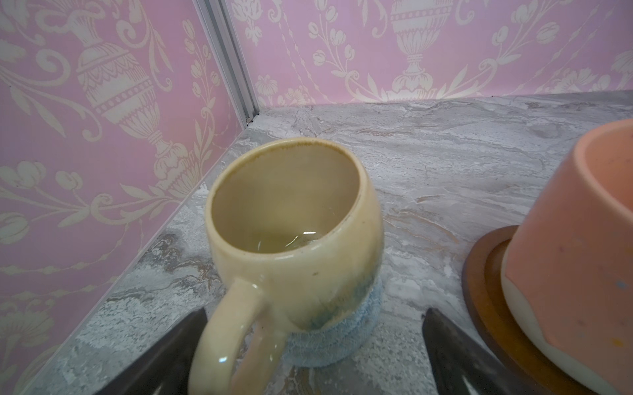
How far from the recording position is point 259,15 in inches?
14.64

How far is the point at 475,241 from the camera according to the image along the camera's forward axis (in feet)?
0.600

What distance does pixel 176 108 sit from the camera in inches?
13.01

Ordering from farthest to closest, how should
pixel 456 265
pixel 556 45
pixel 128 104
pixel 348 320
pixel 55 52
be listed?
pixel 556 45, pixel 128 104, pixel 55 52, pixel 456 265, pixel 348 320

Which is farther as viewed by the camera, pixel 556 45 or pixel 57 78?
pixel 556 45

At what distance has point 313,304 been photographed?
0.099 meters

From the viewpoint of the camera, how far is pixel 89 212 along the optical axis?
9.43 inches

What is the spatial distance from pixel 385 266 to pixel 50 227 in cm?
31.2

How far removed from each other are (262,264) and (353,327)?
94 mm

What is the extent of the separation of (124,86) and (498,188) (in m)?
0.423

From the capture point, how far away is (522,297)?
119 mm

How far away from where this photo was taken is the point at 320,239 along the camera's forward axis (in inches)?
3.57

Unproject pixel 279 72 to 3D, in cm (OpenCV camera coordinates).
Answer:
(-7.1, -22.6, 42.6)

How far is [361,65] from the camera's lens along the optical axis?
1.258ft

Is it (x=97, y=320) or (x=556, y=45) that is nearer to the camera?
(x=97, y=320)

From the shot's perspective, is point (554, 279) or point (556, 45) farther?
point (556, 45)

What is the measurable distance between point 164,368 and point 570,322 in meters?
0.158

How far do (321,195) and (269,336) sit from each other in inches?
3.47

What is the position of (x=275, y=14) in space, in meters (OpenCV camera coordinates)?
(-0.068, -0.286, 0.366)

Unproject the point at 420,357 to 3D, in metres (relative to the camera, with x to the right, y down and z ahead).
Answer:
(0.063, 0.091, 0.138)

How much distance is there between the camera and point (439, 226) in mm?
198

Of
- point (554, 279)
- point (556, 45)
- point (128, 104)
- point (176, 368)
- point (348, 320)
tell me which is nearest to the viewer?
point (176, 368)

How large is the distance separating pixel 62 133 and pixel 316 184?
0.851ft
